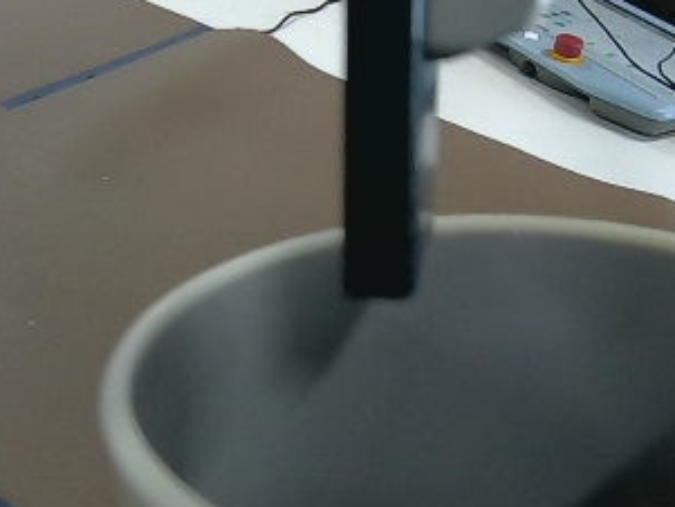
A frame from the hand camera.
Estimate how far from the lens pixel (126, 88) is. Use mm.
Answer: 630
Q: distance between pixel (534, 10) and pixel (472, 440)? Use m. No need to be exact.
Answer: 0.06
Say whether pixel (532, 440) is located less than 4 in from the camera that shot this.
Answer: No
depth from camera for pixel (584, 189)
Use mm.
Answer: 619
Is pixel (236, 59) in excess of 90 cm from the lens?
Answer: No
